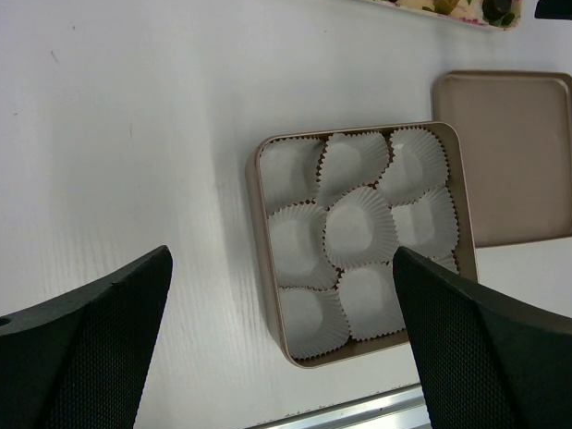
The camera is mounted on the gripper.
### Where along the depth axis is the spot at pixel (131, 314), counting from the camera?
Roughly 11.2 cm.

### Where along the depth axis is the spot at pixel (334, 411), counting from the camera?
Roughly 34.1 cm.

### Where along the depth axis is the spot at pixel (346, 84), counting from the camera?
Roughly 34.6 cm.

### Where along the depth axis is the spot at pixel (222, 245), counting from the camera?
Roughly 31.7 cm.

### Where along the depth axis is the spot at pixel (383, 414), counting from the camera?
Roughly 35.4 cm.

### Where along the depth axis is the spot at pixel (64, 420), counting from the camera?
Roughly 7.9 cm.

